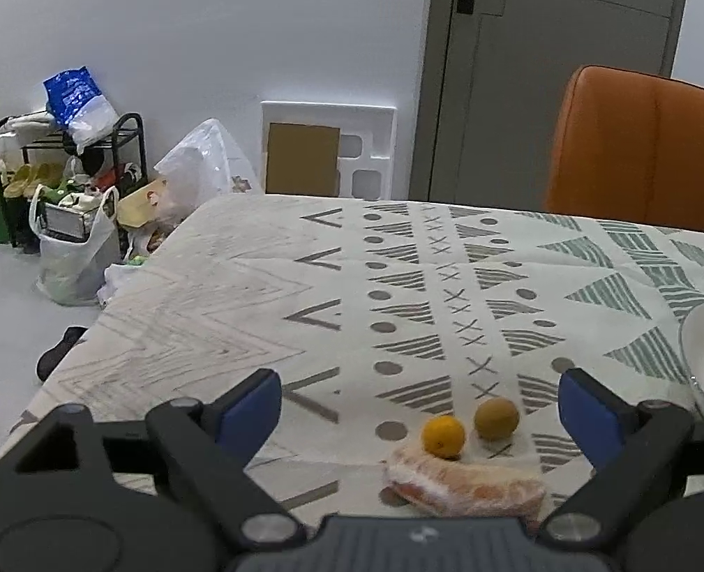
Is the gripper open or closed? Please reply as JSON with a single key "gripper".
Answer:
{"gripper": "open"}
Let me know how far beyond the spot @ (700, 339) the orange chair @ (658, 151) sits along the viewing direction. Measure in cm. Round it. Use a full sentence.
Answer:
The depth offset of the orange chair @ (658, 151) relative to the spot @ (700, 339) is 42 cm.
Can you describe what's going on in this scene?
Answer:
A dark gripper with blue pads reaches over a table covered in a patterned cloth, where two small round items and a longer pale, wrapped-looking item lie close together. An orange-brown chair stands at the far side of the table in front of a grey door. To the left, a black rack and several plastic bags sit cluttered against a white wall.
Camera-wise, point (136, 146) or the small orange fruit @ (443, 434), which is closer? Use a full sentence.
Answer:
Of point (136, 146) and the small orange fruit @ (443, 434), the camera is closer to the small orange fruit @ (443, 434).
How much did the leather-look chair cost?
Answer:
The photo doesn't show what the chair cost, so I can't tell.
